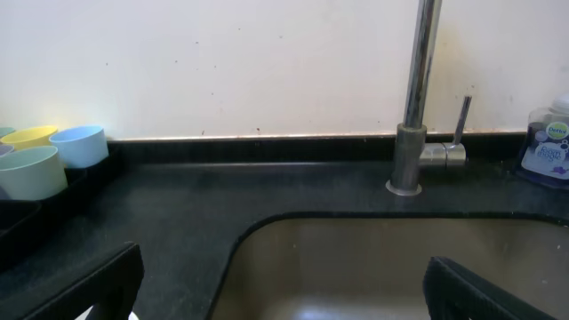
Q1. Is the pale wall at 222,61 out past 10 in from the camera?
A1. yes

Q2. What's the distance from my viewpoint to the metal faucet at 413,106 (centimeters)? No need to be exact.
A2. 39 cm

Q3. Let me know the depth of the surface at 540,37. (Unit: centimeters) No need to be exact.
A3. 46 cm

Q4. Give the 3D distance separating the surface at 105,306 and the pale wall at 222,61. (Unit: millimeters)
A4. 459 mm

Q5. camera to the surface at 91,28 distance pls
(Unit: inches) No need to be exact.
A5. 19 in

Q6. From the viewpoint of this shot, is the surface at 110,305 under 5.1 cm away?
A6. no

